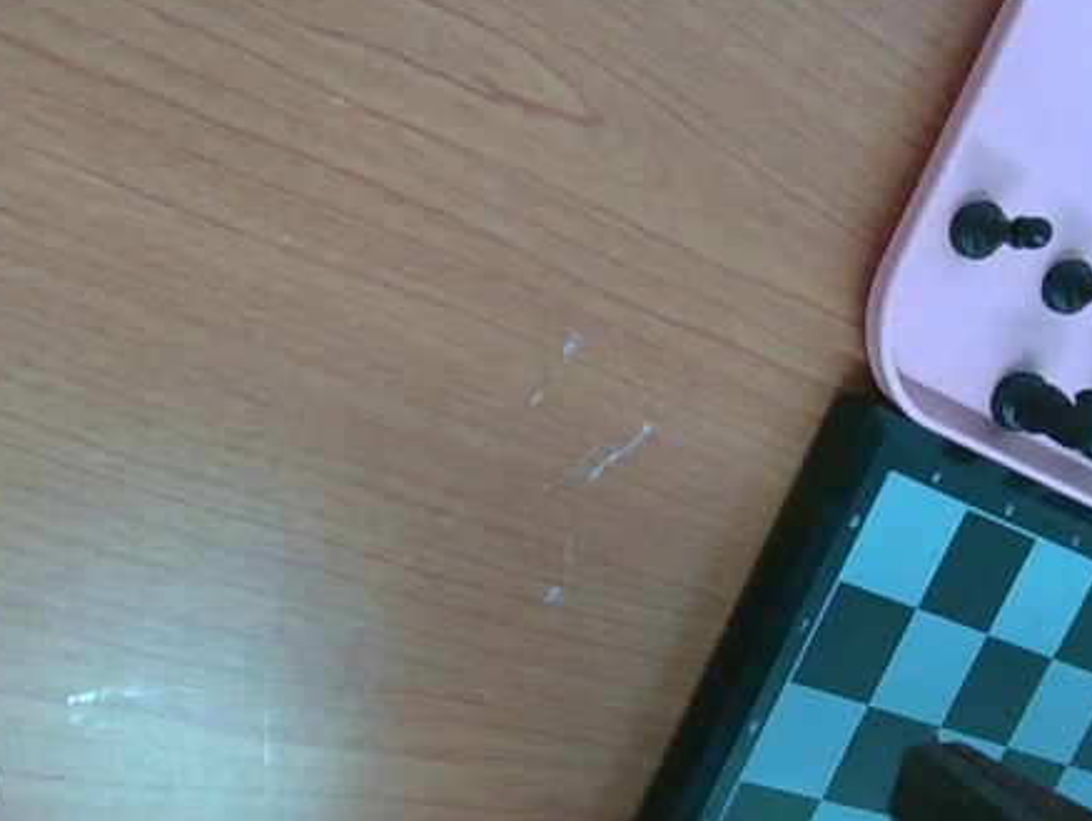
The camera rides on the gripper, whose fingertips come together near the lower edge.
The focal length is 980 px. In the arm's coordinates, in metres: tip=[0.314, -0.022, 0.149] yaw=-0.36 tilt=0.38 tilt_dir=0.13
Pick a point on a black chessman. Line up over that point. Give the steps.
Black chessman: pixel (978, 228)
Spot straight below the gripper: (238, 457)
Offset right in the image ≈ 0.196 m
Offset up in the image ≈ 0.049 m
Image right, in the arm's axes = (cos(yaw), sin(yaw)) = (cos(-0.36), sin(-0.36)) = (0.936, -0.352)
Image up, in the arm's axes = (-sin(yaw), cos(yaw)) = (0.352, 0.936)
Move = offset right * image right + offset up * image up = 0.196 * (0.936, -0.352) + 0.049 * (0.352, 0.936) = (0.201, -0.023) m
Target = tip + move = (0.314, -0.022) + (0.201, -0.023) = (0.515, -0.045) m
Distance to move = sqrt(0.201^2 + (-0.023)^2) = 0.202 m
Already lined up (within 0.02 m)? 0.202 >= 0.02, so no
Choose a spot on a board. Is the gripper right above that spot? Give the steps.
Board: pixel (928, 597)
Spot straight below the gripper: (238, 457)
Offset right in the image ≈ 0.190 m
Offset up in the image ≈ -0.054 m
Image right, in the arm's axes = (cos(yaw), sin(yaw)) = (cos(-0.36), sin(-0.36)) = (0.936, -0.352)
Image up, in the arm's axes = (-sin(yaw), cos(yaw)) = (0.352, 0.936)
Move = offset right * image right + offset up * image up = 0.190 * (0.936, -0.352) + (-0.054) * (0.352, 0.936) = (0.159, -0.117) m
Target = tip + move = (0.314, -0.022) + (0.159, -0.117) = (0.473, -0.139) m
Distance to move = sqrt(0.159^2 + (-0.117)^2) = 0.197 m
Lined up (within 0.02 m)? 0.197 >= 0.02, so no
